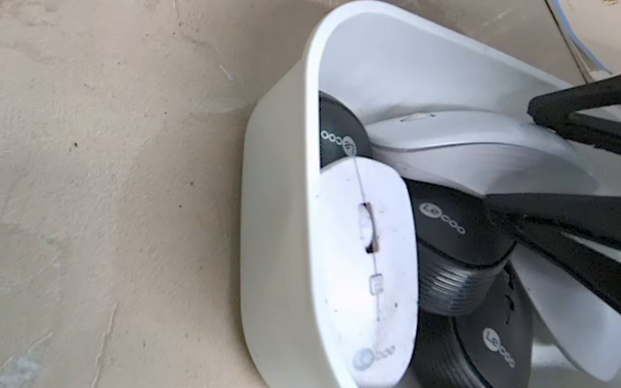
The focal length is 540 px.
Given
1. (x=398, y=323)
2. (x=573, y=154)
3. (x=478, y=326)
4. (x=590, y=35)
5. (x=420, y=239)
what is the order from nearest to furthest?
(x=398, y=323)
(x=420, y=239)
(x=478, y=326)
(x=573, y=154)
(x=590, y=35)

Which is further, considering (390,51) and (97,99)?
(390,51)

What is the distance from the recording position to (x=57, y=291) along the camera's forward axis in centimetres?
18.2

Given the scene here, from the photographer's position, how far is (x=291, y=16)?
299mm

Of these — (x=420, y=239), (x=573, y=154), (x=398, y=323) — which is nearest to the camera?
(x=398, y=323)

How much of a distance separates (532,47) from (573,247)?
0.238 meters

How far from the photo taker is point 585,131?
274mm

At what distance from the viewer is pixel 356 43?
23.6cm

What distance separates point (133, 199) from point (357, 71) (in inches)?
4.46

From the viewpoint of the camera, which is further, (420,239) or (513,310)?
(513,310)

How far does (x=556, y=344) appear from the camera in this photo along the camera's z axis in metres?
0.302

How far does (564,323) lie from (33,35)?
270 mm

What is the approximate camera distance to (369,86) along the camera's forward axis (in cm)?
26.2

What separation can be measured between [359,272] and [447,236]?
0.059 meters

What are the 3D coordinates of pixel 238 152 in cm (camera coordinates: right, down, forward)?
(-3.5, -1.9, 25.0)

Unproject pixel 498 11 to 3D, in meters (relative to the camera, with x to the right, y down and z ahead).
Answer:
(0.128, -0.125, 0.435)

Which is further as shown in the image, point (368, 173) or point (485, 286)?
point (485, 286)

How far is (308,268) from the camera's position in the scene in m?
0.174

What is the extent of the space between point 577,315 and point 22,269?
250 millimetres

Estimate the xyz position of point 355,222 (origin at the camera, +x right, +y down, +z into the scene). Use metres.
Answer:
(0.013, 0.009, 0.202)

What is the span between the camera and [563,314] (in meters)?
0.292

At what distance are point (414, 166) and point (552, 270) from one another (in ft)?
0.280

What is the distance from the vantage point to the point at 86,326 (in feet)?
0.608
